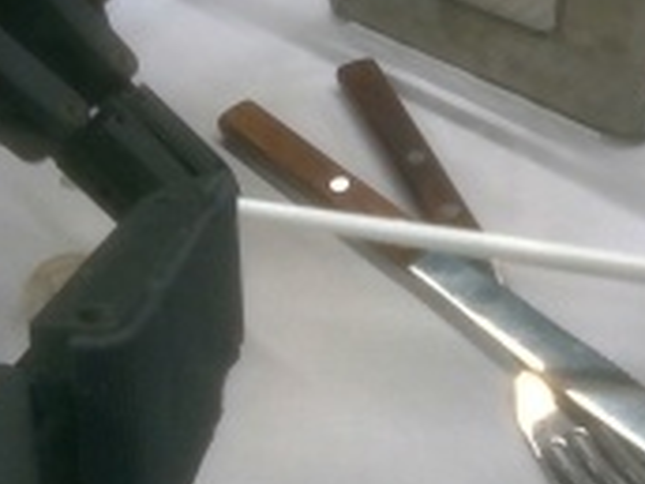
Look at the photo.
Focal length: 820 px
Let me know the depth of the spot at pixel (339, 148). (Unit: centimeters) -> Close to 28.7 cm.
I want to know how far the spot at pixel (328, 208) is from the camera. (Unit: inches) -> Maybe 10.2 in.
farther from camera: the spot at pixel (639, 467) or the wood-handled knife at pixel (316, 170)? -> the wood-handled knife at pixel (316, 170)
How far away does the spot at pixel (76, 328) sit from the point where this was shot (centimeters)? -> That's 7.1 cm.
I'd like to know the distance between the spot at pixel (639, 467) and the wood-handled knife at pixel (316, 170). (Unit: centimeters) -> About 13.2 cm.
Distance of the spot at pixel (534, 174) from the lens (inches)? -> Approximately 10.5 in.
